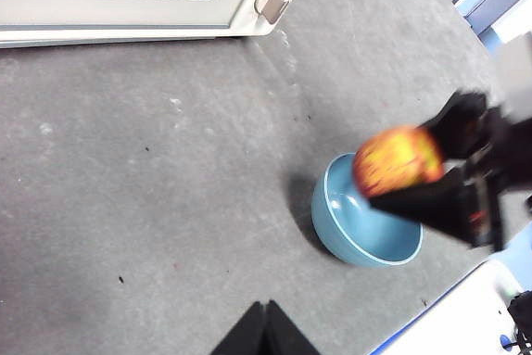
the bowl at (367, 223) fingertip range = 14.1 in
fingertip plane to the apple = 8.4 in
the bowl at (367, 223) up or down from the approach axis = down
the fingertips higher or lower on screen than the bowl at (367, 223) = lower
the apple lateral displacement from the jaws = 3.9 in to the right
